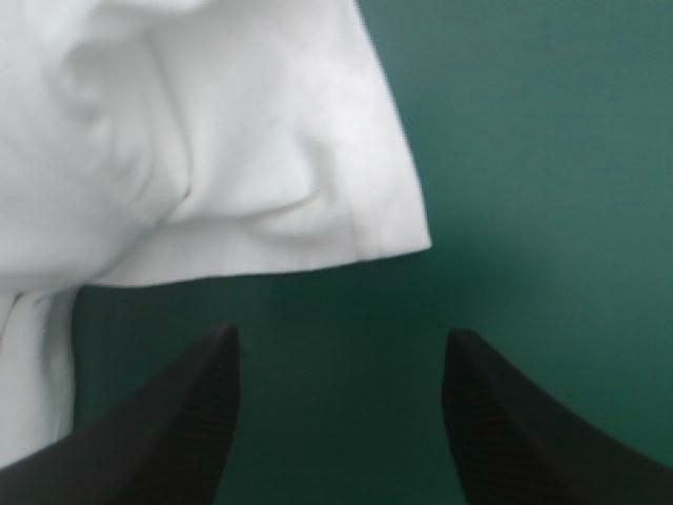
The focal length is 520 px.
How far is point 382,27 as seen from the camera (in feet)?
0.48

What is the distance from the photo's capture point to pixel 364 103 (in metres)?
0.15

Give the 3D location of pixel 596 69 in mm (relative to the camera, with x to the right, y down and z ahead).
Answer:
(72, -43, 144)

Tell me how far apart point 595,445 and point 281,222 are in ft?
0.32

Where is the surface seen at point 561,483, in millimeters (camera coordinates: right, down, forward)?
(28, 31, 64)

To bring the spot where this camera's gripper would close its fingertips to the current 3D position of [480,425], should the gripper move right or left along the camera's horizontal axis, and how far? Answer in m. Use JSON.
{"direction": "right", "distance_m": 0.025}

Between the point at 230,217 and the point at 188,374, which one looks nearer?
the point at 188,374

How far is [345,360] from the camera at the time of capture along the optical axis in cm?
16.3

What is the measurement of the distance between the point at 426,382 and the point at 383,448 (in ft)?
0.09

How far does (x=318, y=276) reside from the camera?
160 millimetres

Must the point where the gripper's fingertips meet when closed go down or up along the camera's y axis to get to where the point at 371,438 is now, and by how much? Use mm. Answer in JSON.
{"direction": "down", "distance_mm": 35}

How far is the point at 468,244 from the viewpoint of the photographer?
155mm

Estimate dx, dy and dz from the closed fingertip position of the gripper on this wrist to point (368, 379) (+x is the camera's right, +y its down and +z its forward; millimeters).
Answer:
(9, 15, 41)

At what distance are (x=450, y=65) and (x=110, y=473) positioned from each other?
127 millimetres

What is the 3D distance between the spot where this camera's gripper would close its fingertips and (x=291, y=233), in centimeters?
4.3

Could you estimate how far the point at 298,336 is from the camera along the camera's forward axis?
163 millimetres

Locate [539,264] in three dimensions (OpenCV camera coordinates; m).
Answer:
(0.060, 0.011, 0.154)

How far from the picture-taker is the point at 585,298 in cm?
15.4

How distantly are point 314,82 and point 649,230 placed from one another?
10.4 centimetres

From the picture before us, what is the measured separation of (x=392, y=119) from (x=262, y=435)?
0.352 feet

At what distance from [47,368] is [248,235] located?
78 millimetres

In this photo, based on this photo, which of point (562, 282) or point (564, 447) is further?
point (562, 282)

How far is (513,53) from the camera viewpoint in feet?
0.48

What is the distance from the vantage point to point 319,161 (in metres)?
0.15
